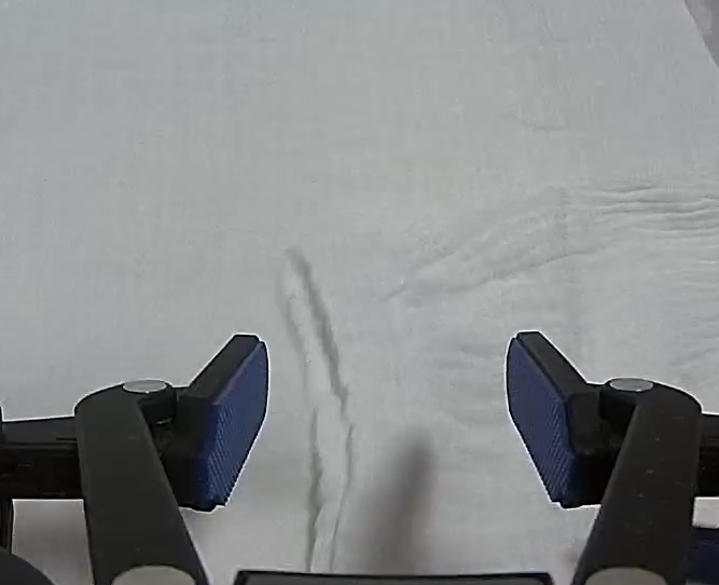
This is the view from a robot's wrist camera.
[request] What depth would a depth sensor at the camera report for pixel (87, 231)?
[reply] Around 20.4 cm.
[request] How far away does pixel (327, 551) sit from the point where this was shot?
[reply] Roughly 21.1 cm from the viewpoint.
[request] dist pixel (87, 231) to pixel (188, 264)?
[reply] Close to 2.9 cm.
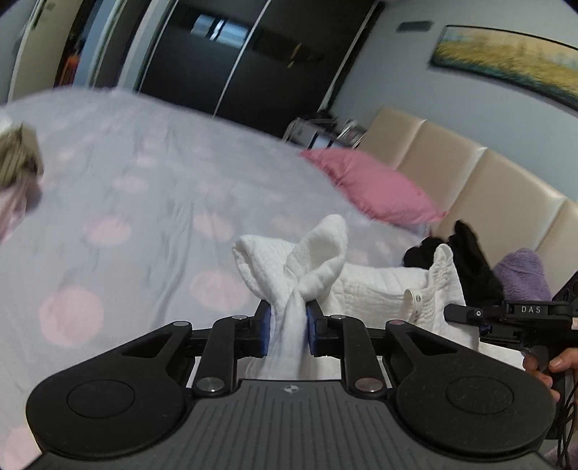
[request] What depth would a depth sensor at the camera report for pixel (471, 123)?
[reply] Around 105.4 cm.
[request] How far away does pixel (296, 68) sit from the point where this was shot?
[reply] Roughly 197.8 cm from the viewpoint.
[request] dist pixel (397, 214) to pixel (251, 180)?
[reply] Close to 57.1 cm.
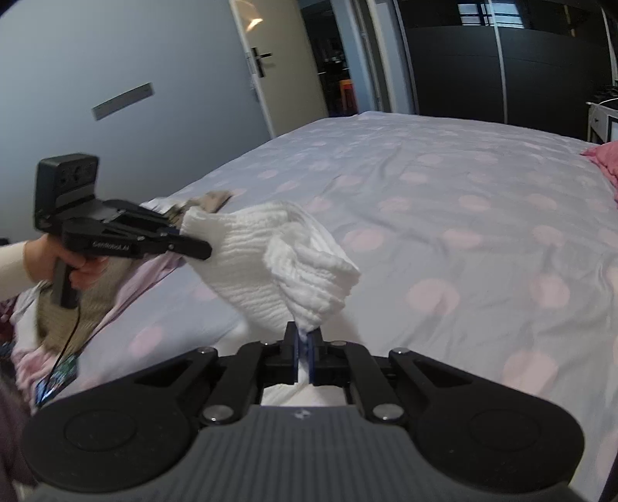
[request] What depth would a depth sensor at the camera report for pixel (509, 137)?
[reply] Around 77.2 cm.
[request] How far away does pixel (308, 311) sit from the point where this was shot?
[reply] Roughly 14.3 cm from the viewpoint.
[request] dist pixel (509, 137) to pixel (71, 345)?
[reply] Close to 138.7 cm.
